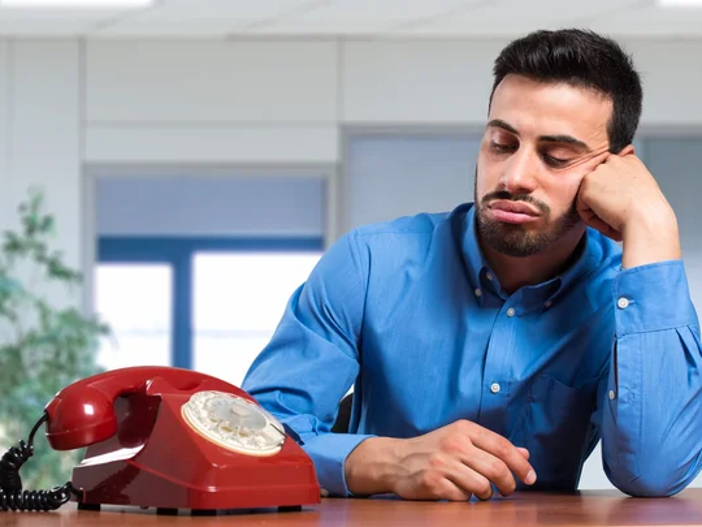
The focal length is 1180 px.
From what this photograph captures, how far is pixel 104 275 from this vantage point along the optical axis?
9964 millimetres

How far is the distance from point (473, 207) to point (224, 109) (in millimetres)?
4609

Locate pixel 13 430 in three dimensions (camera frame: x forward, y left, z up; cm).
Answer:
(594, 169, -83)

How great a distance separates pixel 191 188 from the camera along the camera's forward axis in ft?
34.6

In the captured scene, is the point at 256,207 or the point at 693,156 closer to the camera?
the point at 693,156

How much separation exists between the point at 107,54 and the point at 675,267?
16.8ft

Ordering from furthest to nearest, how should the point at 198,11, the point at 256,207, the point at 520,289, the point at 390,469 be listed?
the point at 256,207
the point at 198,11
the point at 520,289
the point at 390,469

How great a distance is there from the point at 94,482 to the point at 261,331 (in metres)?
8.21

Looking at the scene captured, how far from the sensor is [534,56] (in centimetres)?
158

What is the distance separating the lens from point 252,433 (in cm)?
117

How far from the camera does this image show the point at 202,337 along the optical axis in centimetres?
903

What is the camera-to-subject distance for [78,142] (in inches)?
243

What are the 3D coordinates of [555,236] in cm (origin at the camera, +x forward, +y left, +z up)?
(158, -27, 4)

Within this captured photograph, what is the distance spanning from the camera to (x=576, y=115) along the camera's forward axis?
1567mm

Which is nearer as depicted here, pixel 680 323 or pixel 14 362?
pixel 680 323

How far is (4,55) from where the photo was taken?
6.16m

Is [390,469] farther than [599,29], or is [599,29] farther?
[599,29]

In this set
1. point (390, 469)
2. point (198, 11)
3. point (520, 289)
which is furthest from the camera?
point (198, 11)

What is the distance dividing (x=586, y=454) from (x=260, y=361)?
0.49 metres

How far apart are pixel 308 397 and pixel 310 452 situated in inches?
4.9

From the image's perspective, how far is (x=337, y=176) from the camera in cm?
624

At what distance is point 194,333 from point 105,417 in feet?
27.0

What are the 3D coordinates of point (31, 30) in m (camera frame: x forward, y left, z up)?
(6.01, 1.62, 1.18)
